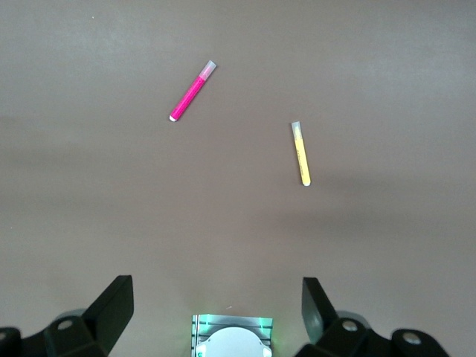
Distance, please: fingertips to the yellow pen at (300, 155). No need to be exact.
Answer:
447 mm
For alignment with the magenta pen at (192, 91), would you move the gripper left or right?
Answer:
left
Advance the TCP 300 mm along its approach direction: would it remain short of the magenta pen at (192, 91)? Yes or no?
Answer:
yes
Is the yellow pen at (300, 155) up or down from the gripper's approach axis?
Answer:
up
